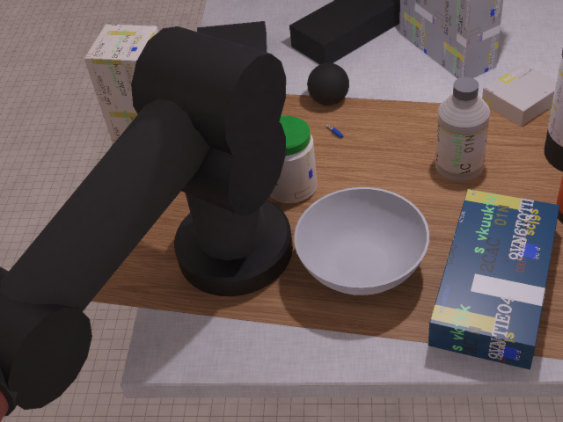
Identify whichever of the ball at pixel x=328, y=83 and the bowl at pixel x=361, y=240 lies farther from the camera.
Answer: The ball
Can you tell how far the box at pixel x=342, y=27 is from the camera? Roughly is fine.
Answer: About 123 cm
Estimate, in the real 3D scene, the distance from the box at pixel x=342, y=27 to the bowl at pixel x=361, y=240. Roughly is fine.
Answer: About 41 cm
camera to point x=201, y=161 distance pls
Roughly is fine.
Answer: About 81 cm
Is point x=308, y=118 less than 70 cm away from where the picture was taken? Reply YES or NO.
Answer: NO
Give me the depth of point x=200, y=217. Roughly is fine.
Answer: About 89 cm
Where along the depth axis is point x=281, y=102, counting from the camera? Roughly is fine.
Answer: About 84 cm
